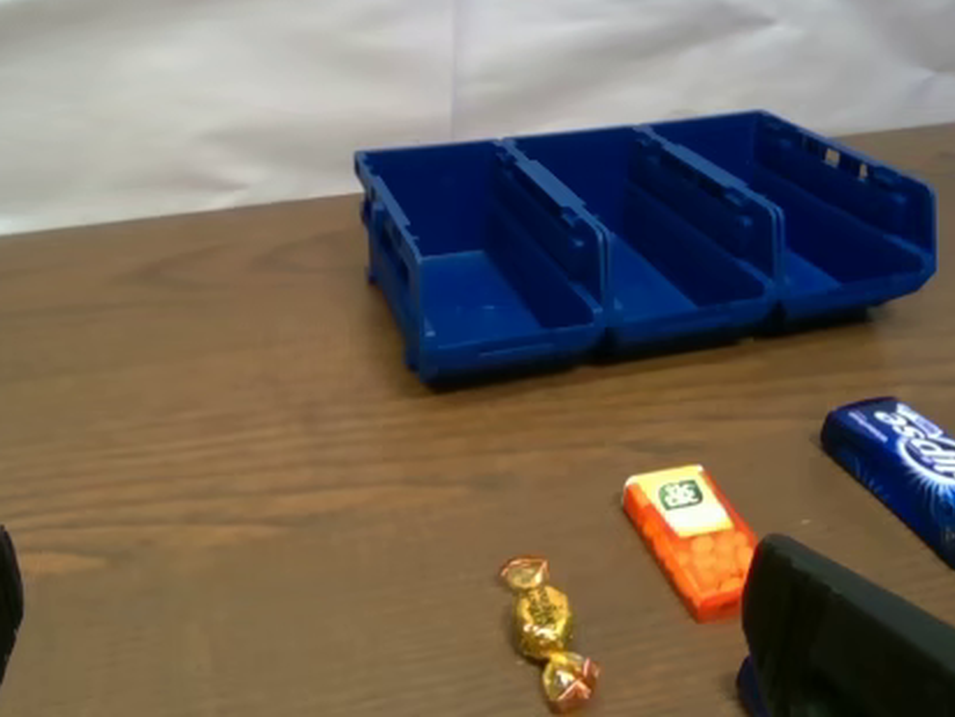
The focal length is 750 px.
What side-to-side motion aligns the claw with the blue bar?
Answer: My estimate is 217 millimetres to the right.
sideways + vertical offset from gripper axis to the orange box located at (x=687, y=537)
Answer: The alignment correction needed for the orange box located at (x=687, y=537) in gripper coordinates is 117 millimetres to the right and 141 millimetres down.
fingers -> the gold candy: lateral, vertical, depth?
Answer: 56 millimetres to the right, 148 millimetres down and 121 millimetres forward, relative to the hand.
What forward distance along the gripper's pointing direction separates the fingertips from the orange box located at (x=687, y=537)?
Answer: Approx. 160 millimetres.
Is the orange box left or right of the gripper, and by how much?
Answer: Close to 117 millimetres to the right.
